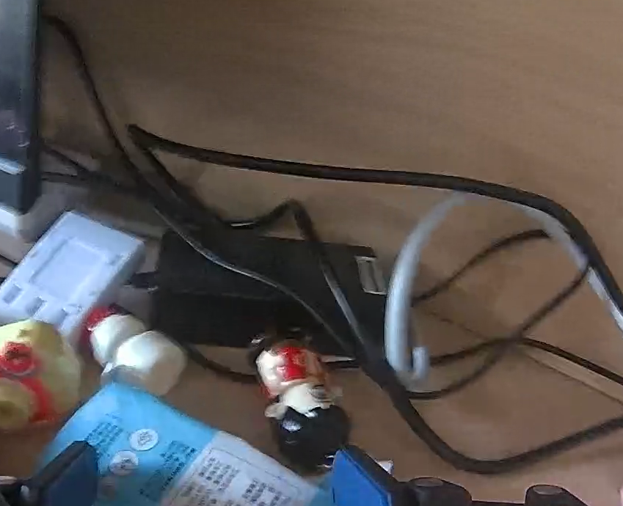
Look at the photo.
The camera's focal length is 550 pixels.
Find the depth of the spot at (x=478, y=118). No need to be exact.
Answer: Its depth is about 10 inches.
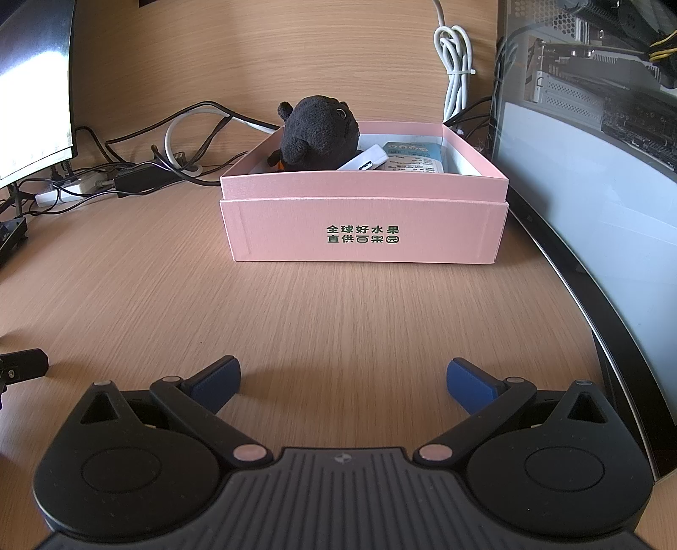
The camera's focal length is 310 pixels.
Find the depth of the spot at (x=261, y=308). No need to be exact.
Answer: Its depth is about 8 inches.
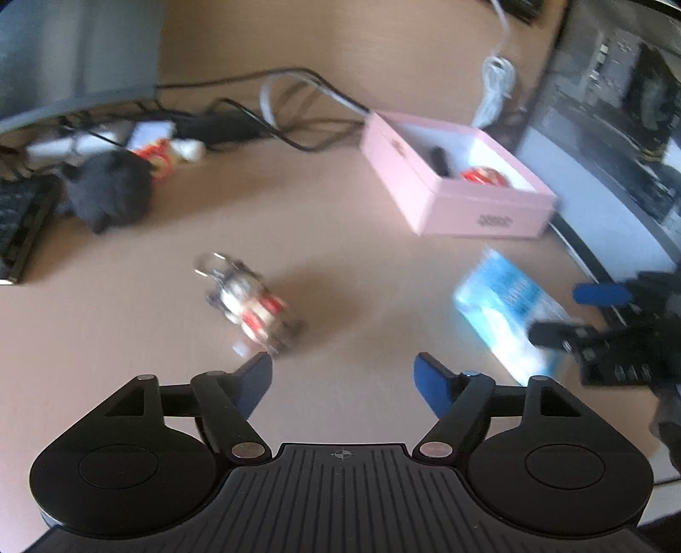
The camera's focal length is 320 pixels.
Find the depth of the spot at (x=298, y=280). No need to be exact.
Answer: Its depth is about 10 inches.
